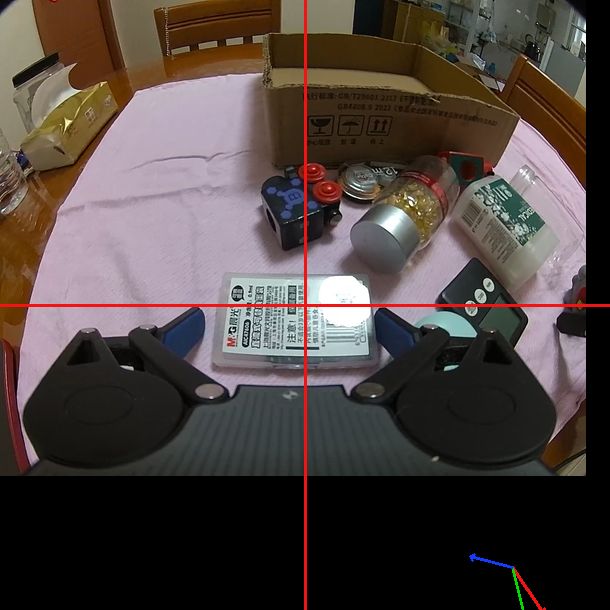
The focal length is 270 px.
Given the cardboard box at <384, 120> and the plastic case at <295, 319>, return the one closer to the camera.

the plastic case

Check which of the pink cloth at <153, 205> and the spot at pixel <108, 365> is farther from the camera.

the pink cloth at <153, 205>

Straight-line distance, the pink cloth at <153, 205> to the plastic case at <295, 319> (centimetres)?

14.8 cm

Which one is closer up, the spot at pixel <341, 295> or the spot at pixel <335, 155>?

the spot at pixel <341, 295>

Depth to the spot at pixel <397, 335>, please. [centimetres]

11.0 cm

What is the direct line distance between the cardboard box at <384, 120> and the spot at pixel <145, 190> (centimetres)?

20.7 cm

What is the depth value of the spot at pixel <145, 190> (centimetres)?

21.2 cm

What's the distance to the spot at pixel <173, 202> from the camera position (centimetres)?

20.2 cm

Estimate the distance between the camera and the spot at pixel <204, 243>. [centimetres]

18.1 cm

